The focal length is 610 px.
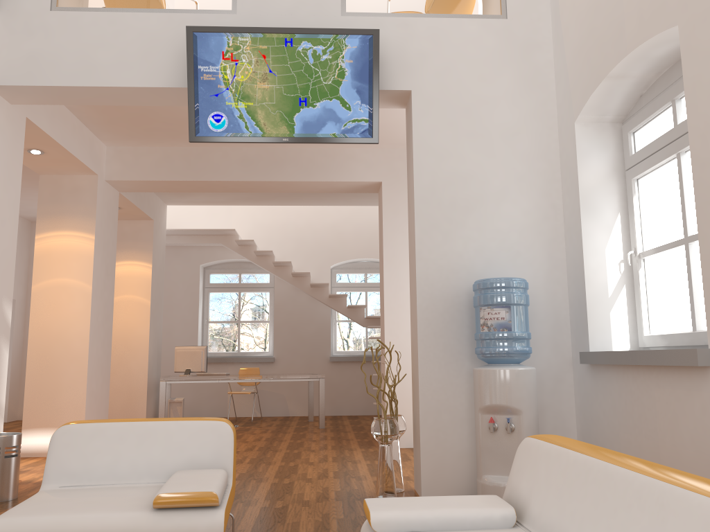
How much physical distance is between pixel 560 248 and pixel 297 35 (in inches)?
97.6

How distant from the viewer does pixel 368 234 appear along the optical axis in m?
11.0

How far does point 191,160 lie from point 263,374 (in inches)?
138

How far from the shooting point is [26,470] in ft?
18.2

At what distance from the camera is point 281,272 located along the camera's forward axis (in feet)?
33.4

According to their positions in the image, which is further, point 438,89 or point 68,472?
point 438,89

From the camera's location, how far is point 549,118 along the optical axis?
4.71m

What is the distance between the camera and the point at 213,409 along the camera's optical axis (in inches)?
412

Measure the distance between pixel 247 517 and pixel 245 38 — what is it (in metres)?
3.26

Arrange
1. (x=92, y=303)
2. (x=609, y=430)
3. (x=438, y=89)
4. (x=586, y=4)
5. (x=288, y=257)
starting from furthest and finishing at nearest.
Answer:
(x=288, y=257) > (x=92, y=303) > (x=438, y=89) > (x=586, y=4) > (x=609, y=430)

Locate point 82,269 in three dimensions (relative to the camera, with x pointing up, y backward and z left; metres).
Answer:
(-0.03, -6.60, 2.93)

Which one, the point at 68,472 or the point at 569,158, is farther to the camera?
the point at 569,158

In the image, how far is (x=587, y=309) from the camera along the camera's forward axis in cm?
419

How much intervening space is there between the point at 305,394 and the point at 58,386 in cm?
482

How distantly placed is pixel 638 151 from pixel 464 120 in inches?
49.3

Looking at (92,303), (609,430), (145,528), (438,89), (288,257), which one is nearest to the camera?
(145,528)

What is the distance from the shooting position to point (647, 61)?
3.72 metres

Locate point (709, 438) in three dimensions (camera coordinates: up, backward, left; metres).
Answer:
(-0.80, -2.86, -1.65)

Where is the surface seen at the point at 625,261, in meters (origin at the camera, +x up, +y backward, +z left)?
(0.03, -4.26, -1.87)

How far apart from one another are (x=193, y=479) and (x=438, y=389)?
205 cm

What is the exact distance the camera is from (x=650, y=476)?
1.60 m

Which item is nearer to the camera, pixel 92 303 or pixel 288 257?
pixel 92 303

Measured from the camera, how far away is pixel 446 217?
456 cm
